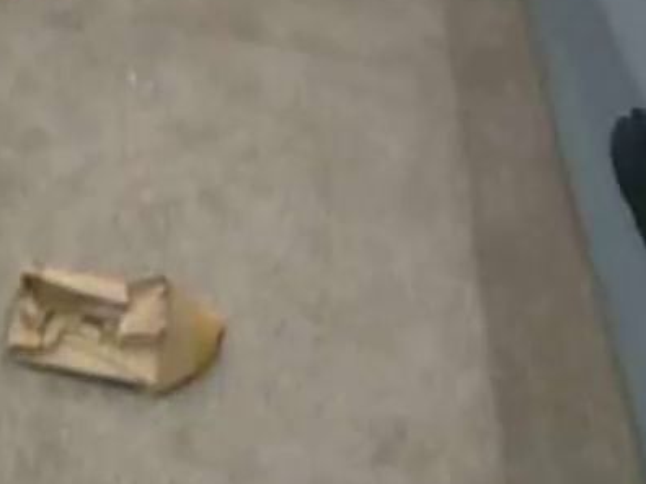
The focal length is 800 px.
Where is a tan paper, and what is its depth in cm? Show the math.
Position in the image: (139, 334)
Edge pixels: (14, 302), (217, 348)
Size in pixels = √((217 − 14)² + (348 − 302)²) = 208 px
Actual size ≈ 17.5 cm
Distance from the camera = focal length × actual size / size in pixels = 800 × 17.5 / 208 = 67.3 cm
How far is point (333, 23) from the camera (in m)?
1.203
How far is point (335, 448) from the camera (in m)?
0.648
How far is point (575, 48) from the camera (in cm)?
90.6
